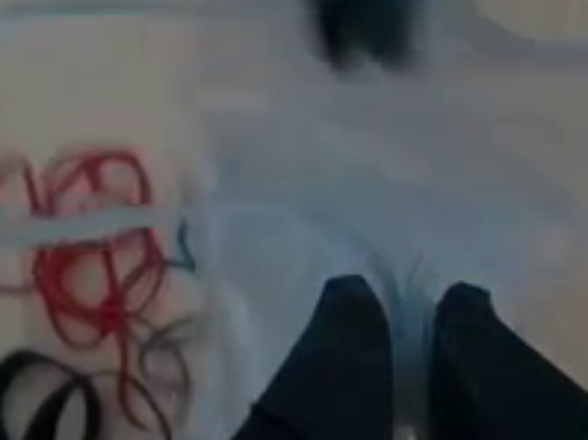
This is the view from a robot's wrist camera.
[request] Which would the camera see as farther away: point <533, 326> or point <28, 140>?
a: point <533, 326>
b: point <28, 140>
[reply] b: point <28, 140>
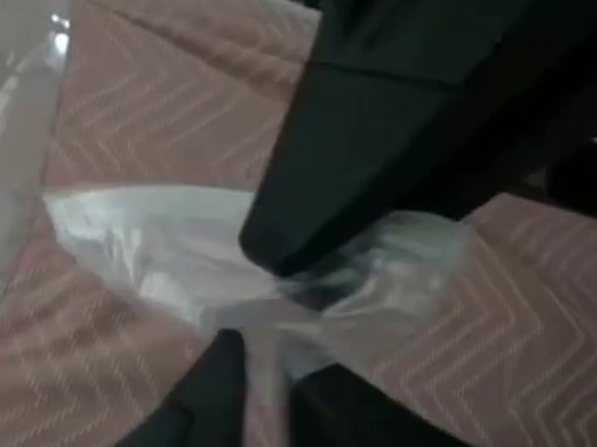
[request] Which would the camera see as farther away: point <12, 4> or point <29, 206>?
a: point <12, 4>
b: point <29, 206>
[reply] a: point <12, 4>
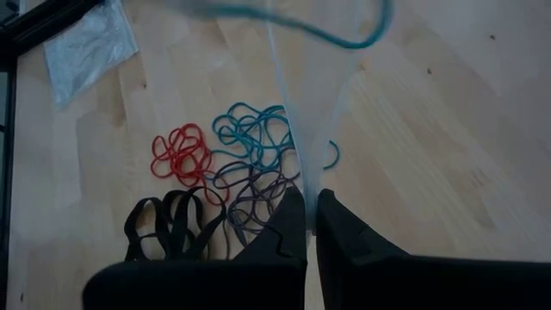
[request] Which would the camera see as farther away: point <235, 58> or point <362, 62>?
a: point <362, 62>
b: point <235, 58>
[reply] b: point <235, 58>
